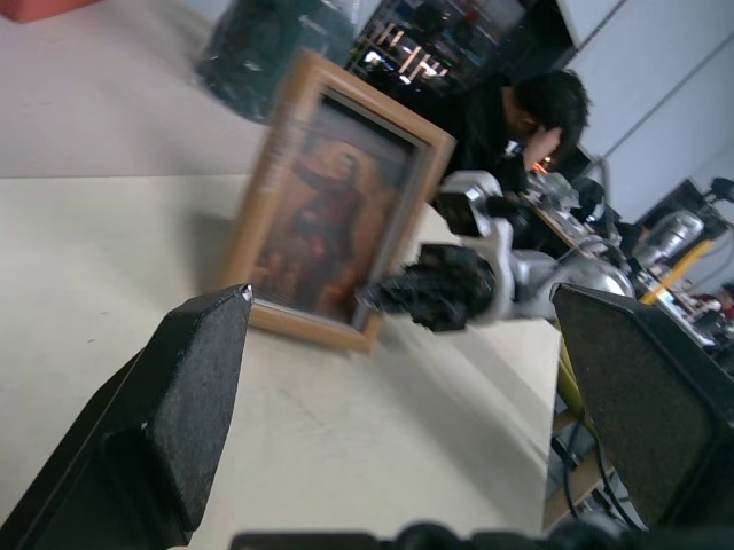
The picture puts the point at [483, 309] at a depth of 34 centimetres.
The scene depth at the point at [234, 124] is 50 centimetres.
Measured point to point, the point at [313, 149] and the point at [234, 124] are 26 centimetres apart.
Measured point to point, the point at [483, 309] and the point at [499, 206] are 8 centimetres apart.
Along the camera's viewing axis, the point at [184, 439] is 7 centimetres out.
